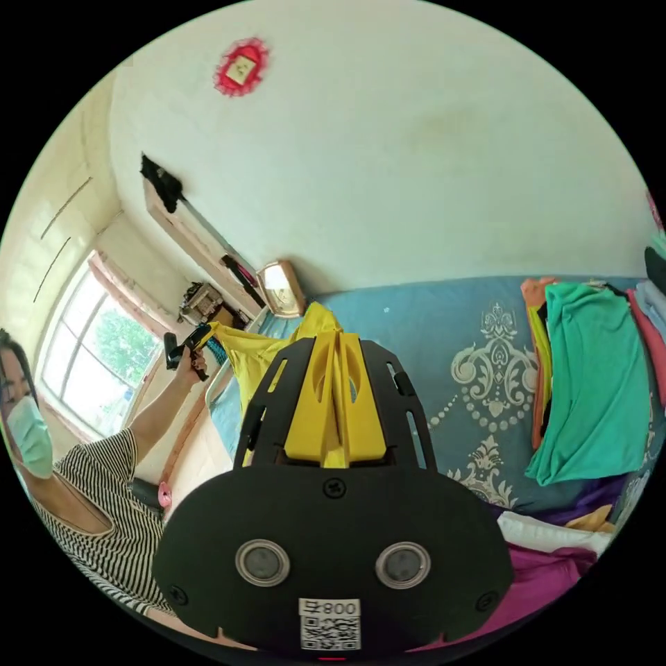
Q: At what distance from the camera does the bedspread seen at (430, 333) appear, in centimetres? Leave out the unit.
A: 57.2
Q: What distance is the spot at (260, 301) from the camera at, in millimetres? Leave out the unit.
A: 1549
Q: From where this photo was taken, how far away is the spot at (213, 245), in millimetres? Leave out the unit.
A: 1317
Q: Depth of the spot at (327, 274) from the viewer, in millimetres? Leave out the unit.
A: 1023
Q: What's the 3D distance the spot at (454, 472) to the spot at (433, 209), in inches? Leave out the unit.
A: 28.1
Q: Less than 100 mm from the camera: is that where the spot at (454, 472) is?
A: no
